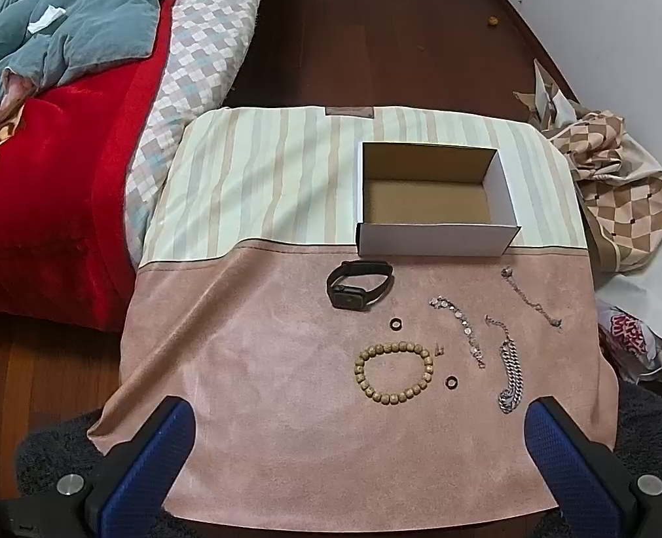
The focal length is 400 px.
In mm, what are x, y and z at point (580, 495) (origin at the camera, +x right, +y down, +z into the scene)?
(58, 54, 70)

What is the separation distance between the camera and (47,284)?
579 millimetres

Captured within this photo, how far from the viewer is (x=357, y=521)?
34.2cm

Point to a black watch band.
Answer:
(358, 284)

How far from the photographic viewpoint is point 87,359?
0.868m

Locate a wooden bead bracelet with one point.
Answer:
(394, 373)

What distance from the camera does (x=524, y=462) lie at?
357 millimetres

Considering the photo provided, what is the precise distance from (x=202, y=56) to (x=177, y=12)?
0.201 meters

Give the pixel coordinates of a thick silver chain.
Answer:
[512, 375]

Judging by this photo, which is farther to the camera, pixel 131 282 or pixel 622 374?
pixel 622 374

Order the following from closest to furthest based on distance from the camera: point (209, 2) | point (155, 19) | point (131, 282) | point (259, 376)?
point (259, 376) → point (131, 282) → point (155, 19) → point (209, 2)

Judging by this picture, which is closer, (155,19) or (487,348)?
(487,348)

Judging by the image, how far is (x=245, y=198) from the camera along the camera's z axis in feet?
1.694

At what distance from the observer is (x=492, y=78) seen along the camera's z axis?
1.324 metres

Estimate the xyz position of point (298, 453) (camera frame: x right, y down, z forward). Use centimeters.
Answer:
(-3.5, 18.7, 37.7)

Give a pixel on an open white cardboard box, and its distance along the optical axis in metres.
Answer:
[437, 238], 0.437 metres

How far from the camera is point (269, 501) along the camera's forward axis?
354 mm

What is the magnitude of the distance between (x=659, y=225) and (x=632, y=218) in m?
0.071

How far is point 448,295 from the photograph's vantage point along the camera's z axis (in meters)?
0.450

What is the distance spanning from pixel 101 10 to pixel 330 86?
2.770 ft

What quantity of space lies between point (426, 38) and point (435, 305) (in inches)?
56.91

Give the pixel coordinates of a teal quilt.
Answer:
[27,33]

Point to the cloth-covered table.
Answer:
(257, 414)
